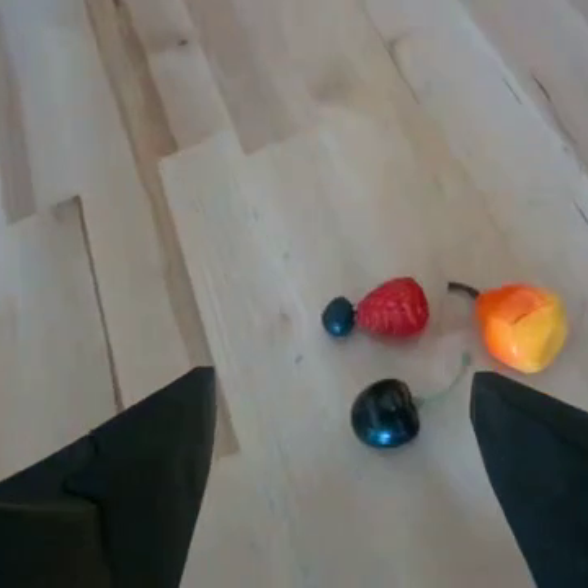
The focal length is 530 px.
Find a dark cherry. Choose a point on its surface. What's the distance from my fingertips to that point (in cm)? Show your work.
Where the fingertips would meet: at (346, 391), depth ≈ 11.0 cm
Dark cherry: at (386, 414), depth ≈ 18.7 cm
Ahead = object depth - fingertip depth = 18.7 - 11.0 = 7.7 cm
Right of the fingertips ≈ 2.1 cm
Down from the fingertips ≈ 2.2 cm
Total distance = sqrt(ahead^2 + right^2 + down^2) = sqrt(7.7^2 + 2.1^2 + 2.2^2) = 8.3 cm
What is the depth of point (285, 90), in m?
0.276
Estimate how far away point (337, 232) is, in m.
0.238
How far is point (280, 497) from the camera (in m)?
0.200
